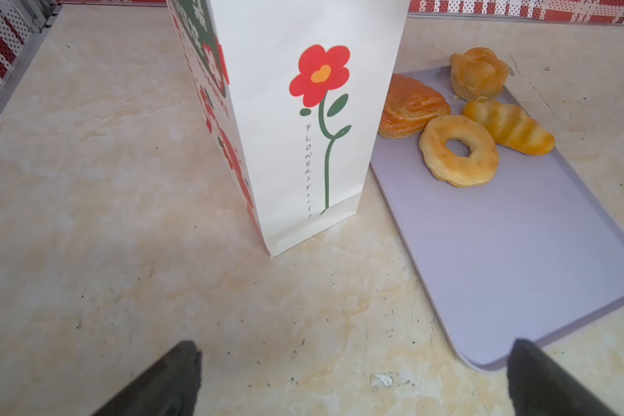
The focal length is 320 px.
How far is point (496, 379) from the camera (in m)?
0.295
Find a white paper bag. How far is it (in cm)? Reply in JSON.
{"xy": [300, 96], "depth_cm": 18.5}
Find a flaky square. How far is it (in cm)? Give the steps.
Location: (411, 105)
Edge pixels: (409, 136), (423, 84)
Span in the image = sqrt((423 - 409)**2 + (136 - 84)**2) = 54 px
Real span ~ 7.1 cm
Distance = focal length * real span / span in the image = 320 * 7.1 / 54 = 42.1 cm
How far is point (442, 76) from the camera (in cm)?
51.8
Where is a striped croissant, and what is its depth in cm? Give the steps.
Location: (508, 126)
Edge pixels: (477, 99), (543, 155)
Span in the image = sqrt((543 - 477)**2 + (155 - 99)**2) = 87 px
Real span ~ 11.5 cm
Distance = focal length * real span / span in the image = 320 * 11.5 / 87 = 42.3 cm
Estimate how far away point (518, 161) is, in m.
0.441
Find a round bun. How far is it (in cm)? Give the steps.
Location: (480, 72)
Edge pixels: (450, 75), (509, 72)
Span in the image = sqrt((509 - 450)**2 + (75 - 72)**2) = 59 px
Real span ~ 8.4 cm
Distance = focal length * real span / span in the image = 320 * 8.4 / 59 = 45.6 cm
